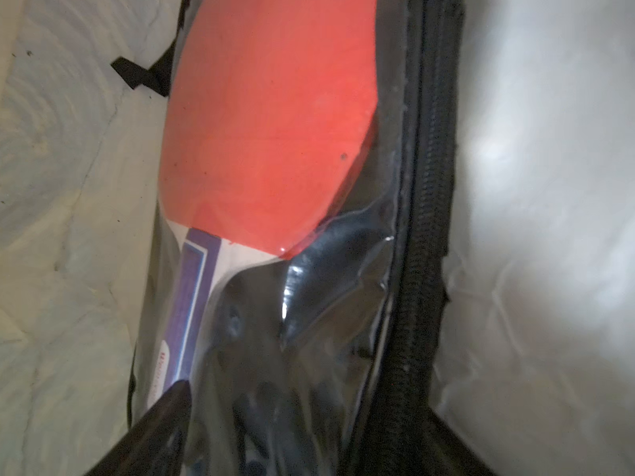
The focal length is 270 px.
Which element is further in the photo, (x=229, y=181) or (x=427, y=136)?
(x=229, y=181)

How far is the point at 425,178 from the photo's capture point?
0.07 m

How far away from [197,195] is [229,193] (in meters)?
0.02

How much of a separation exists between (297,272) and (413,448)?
5.1 cm

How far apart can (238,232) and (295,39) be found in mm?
65

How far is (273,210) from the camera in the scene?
0.09 metres

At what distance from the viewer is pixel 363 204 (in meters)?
0.08

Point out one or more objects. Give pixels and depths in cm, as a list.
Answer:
- red paddle (268, 135): 9.4 cm

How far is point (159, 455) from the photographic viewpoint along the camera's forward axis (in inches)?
2.36

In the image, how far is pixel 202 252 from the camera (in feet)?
0.34

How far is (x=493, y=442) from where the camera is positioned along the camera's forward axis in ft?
0.28

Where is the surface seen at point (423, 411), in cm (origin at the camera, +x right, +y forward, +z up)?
(2.6, 7.1, -4.1)

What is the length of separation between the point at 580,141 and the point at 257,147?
0.294ft

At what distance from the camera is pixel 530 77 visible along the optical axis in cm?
8.0

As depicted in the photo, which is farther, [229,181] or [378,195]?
[229,181]

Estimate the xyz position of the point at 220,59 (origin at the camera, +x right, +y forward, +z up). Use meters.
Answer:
(-0.044, 0.115, 0.074)

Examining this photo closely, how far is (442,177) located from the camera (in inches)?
2.89
